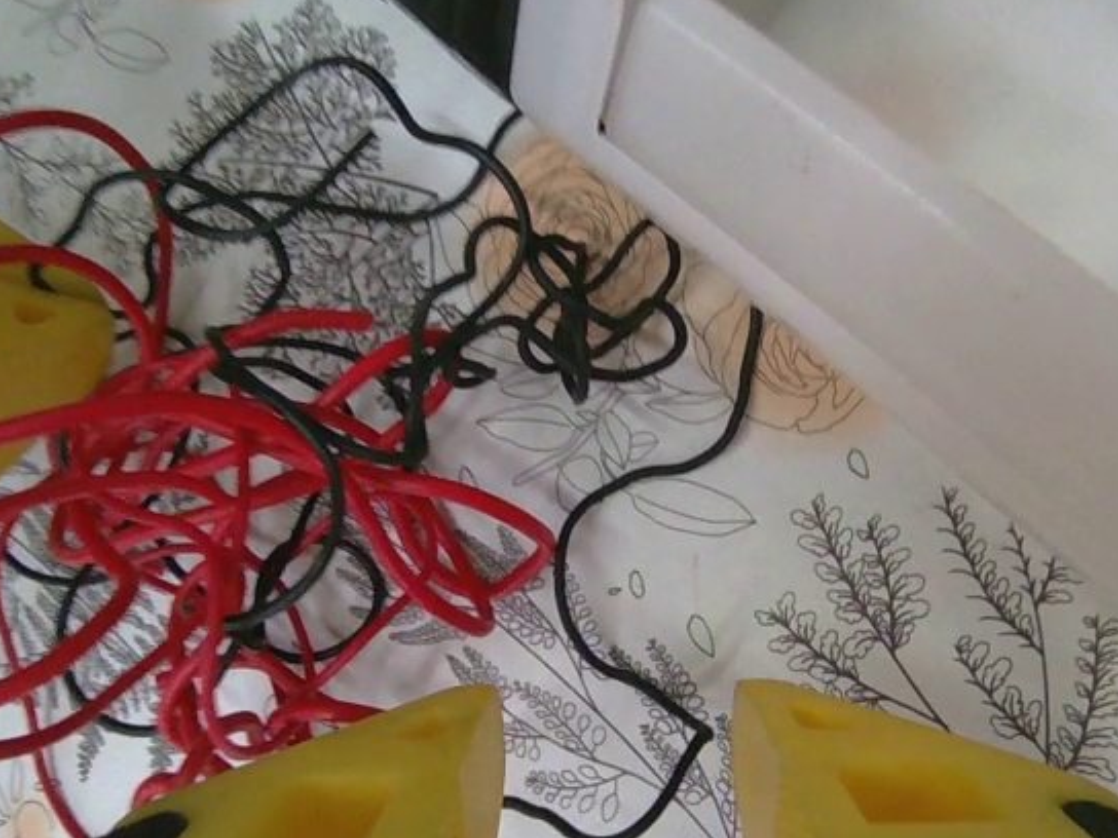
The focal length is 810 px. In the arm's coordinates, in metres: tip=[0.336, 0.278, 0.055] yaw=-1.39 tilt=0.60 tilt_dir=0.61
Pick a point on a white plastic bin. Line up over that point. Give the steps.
White plastic bin: at (964, 142)
Spot straight below the gripper: (679, 655)
Offset right in the image ~ 0.047 m
Offset up in the image ~ 0.078 m
Image right, in the arm's axes = (cos(yaw), sin(yaw)) = (cos(-1.39), sin(-1.39)) = (0.180, -0.984)
Image up, in the arm's axes = (-sin(yaw), cos(yaw)) = (0.984, 0.180)
Move = offset right * image right + offset up * image up = 0.047 * (0.180, -0.984) + 0.078 * (0.984, 0.180) = (0.085, -0.032) m
Target = tip + move = (0.336, 0.278) + (0.085, -0.032) = (0.421, 0.246) m
Distance to move = sqrt(0.085**2 + (-0.032)**2) = 0.091 m
Lined up to begin with (within 0.02 m)? 0.091 >= 0.02, so no
